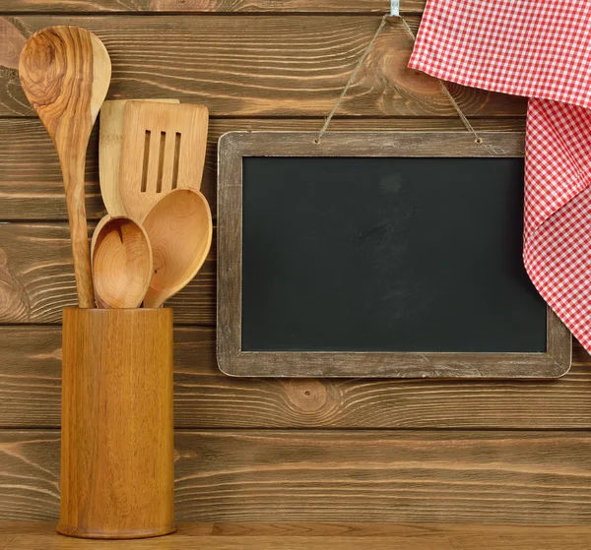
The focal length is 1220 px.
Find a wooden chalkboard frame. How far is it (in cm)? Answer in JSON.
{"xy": [359, 359], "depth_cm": 101.7}
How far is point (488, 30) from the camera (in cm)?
101.7
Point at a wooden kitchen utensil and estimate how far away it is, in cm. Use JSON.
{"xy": [68, 119], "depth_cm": 99.7}
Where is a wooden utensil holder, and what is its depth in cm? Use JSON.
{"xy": [116, 424], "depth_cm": 93.4}
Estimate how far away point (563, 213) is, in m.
1.018
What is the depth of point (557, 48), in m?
0.995
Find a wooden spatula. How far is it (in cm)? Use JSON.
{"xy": [114, 151], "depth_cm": 101.7}
